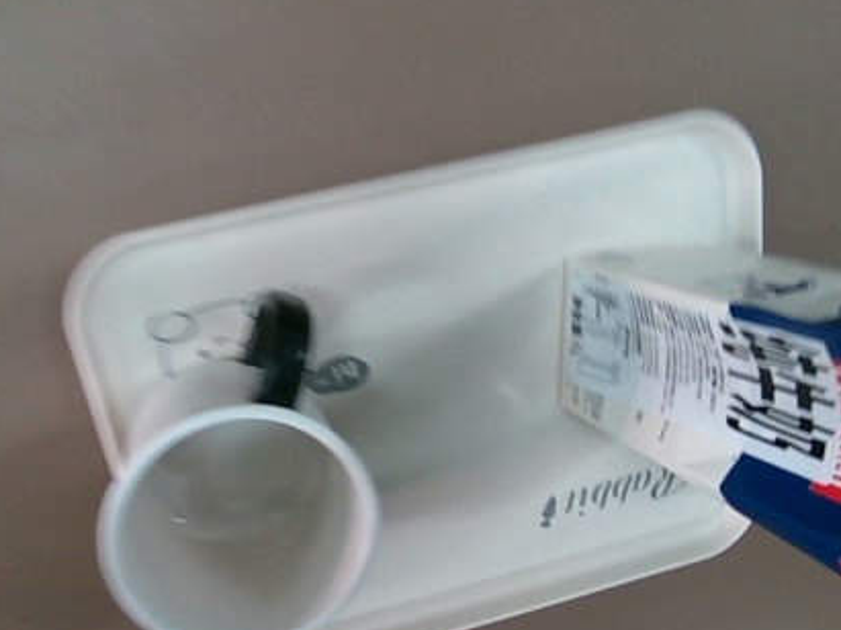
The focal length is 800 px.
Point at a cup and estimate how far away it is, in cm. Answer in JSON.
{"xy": [242, 508], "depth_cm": 35.9}
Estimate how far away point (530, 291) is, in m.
0.36
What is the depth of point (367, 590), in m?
0.39
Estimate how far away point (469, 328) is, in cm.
35.8
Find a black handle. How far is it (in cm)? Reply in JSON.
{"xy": [283, 324], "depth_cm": 28.9}
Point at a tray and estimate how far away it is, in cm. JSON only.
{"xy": [428, 271], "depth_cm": 34.6}
